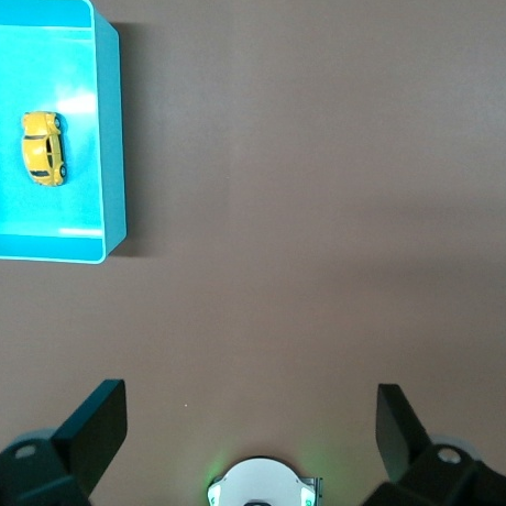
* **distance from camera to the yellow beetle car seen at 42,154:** 59 centimeters
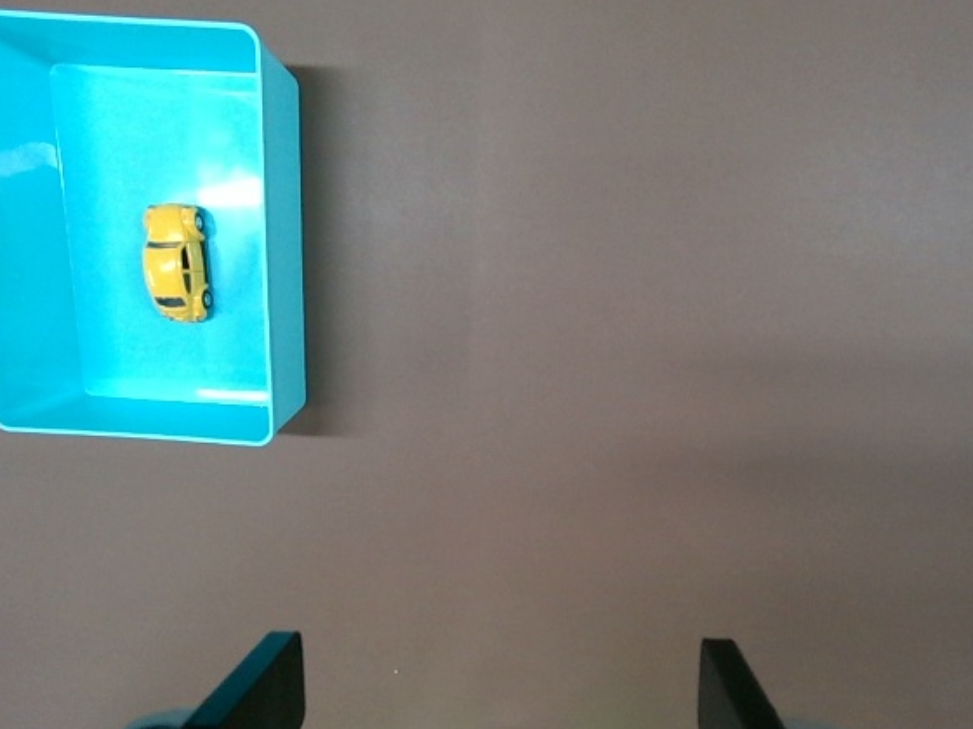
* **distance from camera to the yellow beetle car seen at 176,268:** 59 centimeters
